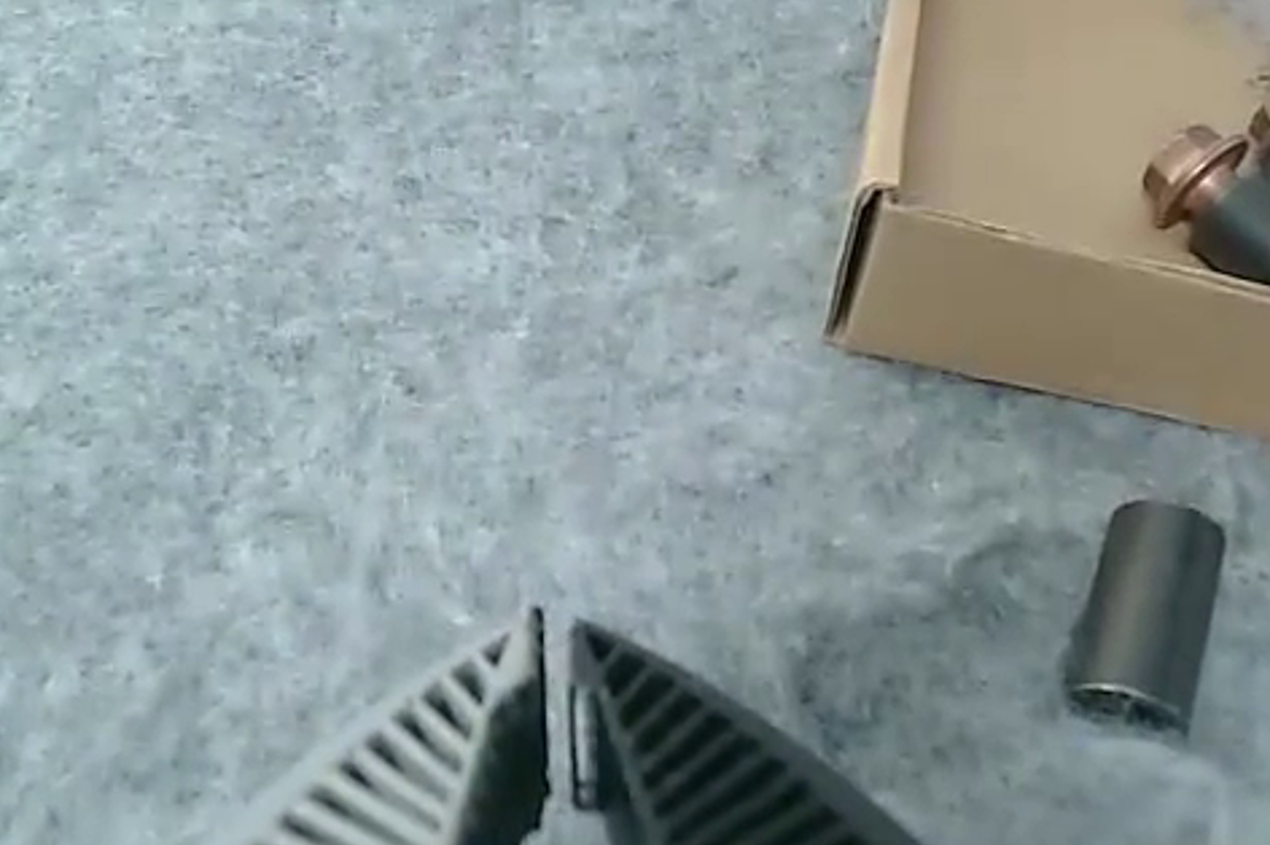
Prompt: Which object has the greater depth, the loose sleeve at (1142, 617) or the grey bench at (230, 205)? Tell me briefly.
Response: The grey bench is more distant.

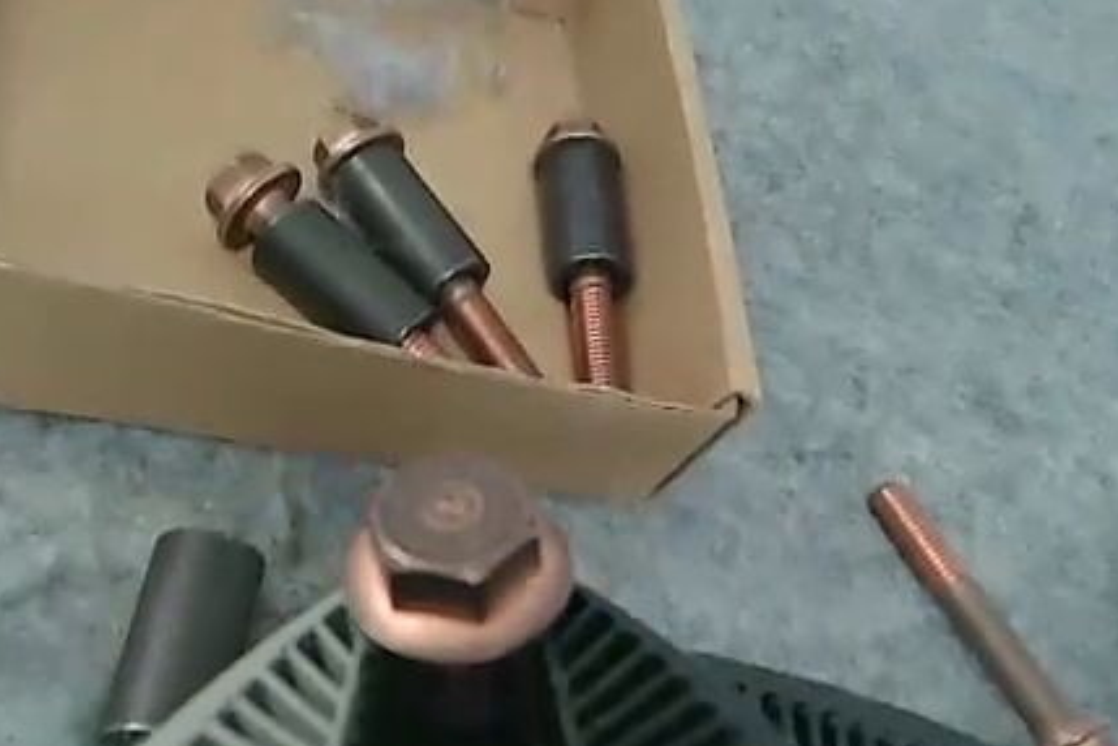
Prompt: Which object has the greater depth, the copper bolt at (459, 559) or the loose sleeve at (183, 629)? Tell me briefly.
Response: The loose sleeve is more distant.

